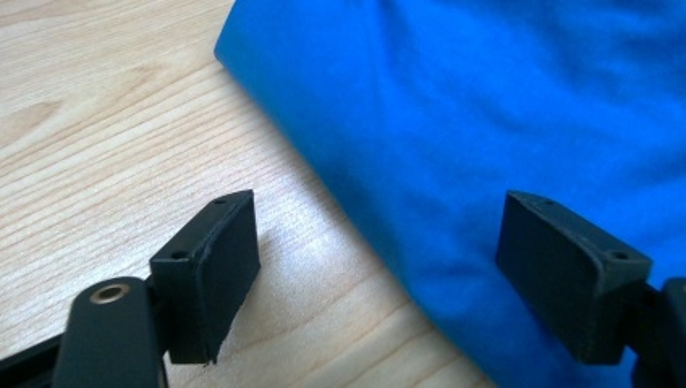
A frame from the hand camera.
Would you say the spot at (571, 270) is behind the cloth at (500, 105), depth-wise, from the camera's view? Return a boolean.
False
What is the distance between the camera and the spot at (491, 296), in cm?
8.8 cm
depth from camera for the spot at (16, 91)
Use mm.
128 mm
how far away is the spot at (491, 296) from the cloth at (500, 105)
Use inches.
2.6 in
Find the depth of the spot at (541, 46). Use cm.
13.2 cm
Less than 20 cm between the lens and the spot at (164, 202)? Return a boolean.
True
